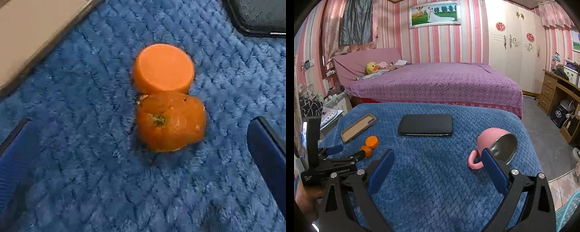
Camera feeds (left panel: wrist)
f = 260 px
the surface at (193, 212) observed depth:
12.8 cm
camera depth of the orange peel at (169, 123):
13.2 cm
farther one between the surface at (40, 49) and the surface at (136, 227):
The surface at (40, 49)
